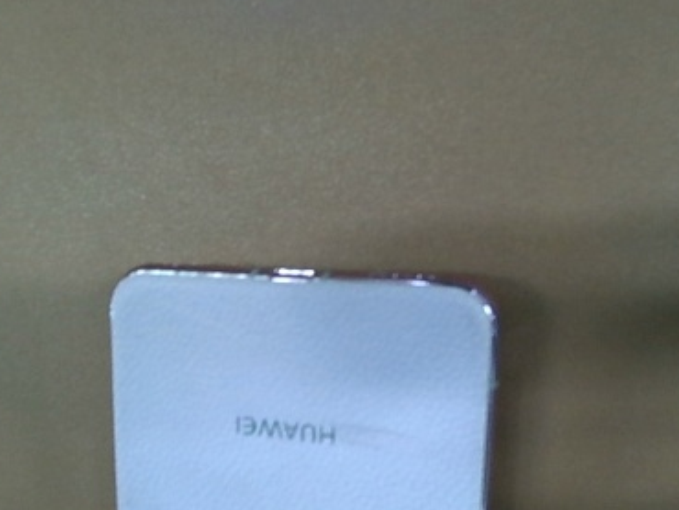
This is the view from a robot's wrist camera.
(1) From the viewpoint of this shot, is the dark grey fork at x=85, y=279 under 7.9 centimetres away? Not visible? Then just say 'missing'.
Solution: missing
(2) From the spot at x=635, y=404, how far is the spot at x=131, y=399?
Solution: The distance is about 9.8 centimetres.
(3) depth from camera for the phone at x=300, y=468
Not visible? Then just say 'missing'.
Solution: Maybe 13.2 centimetres.
